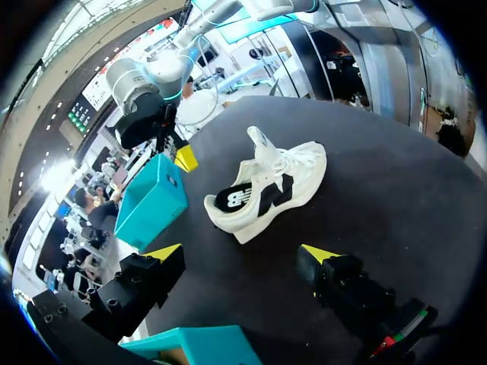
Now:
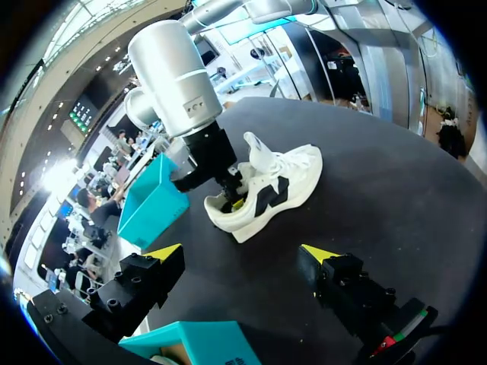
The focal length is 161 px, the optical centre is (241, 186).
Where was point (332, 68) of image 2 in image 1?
[332, 68]
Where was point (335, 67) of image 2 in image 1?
[334, 67]
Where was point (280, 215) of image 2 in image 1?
[283, 214]
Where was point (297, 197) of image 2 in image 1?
[301, 196]
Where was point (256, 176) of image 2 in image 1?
[260, 173]
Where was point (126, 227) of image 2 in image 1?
[123, 228]
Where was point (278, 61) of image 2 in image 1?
[277, 61]
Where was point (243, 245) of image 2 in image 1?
[245, 246]
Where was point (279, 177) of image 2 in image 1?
[283, 175]
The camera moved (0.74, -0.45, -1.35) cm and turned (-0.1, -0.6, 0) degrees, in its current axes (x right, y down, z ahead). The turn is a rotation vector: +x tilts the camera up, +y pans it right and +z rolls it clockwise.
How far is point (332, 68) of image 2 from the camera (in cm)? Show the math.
Same point in image 1: (332, 68)
Lens distortion: too large to triangulate
Depth ≈ 137.8 cm
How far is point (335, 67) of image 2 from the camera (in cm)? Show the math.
Same point in image 1: (334, 67)
Lens distortion: too large to triangulate
Depth ≈ 133.0 cm
